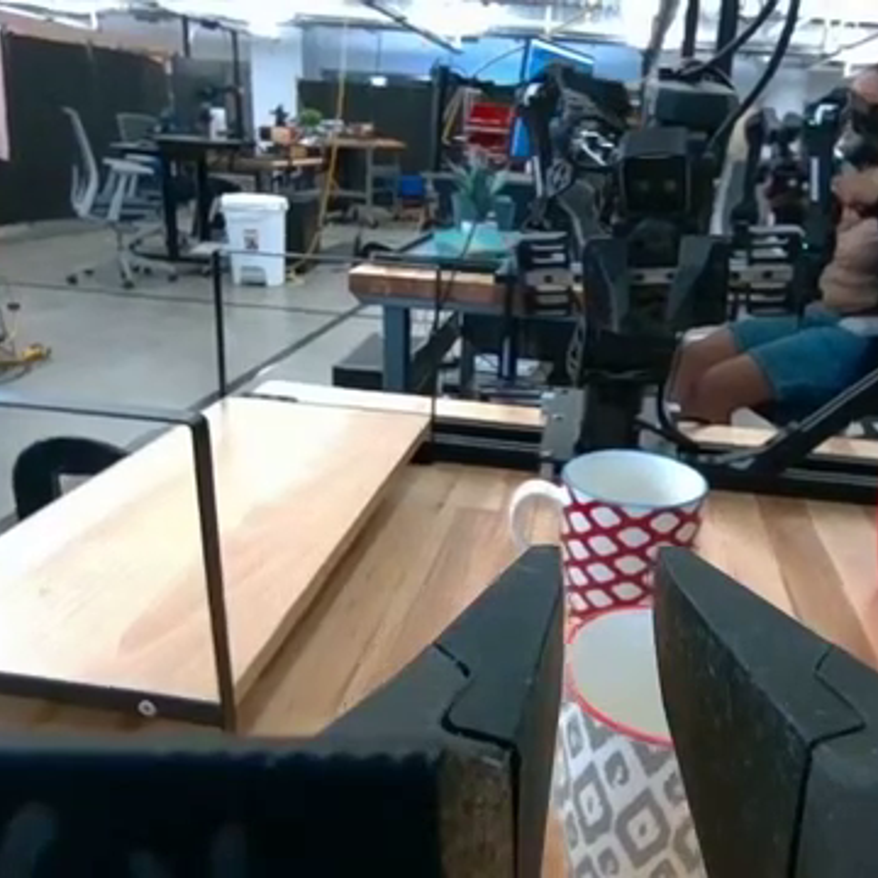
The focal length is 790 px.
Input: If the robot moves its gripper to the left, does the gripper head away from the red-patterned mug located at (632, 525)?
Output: Yes
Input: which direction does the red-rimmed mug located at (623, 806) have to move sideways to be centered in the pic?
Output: left
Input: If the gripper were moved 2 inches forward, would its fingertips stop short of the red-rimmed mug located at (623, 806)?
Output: Yes
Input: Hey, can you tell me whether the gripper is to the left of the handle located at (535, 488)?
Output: No
